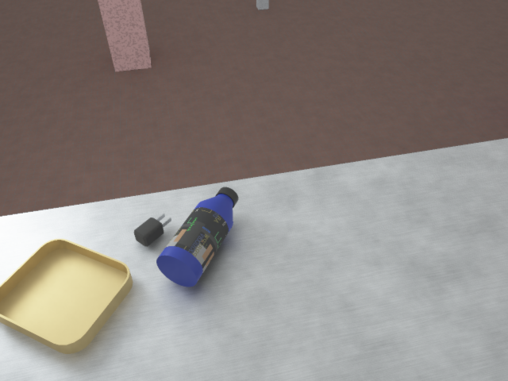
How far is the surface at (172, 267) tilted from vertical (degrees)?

About 0 deg.

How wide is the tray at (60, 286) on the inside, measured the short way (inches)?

About 4.4 inches.

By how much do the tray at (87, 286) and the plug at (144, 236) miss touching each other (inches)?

About 1.7 inches.

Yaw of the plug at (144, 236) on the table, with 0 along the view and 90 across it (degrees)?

About 38 deg.

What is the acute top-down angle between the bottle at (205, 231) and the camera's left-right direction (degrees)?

About 66 deg.

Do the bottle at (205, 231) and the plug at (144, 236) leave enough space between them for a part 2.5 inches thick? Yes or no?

No.

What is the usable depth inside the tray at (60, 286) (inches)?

About 0.7 inches.

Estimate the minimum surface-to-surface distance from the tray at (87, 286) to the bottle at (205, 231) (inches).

About 1.3 inches.

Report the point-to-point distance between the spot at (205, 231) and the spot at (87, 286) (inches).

About 6.3 inches.

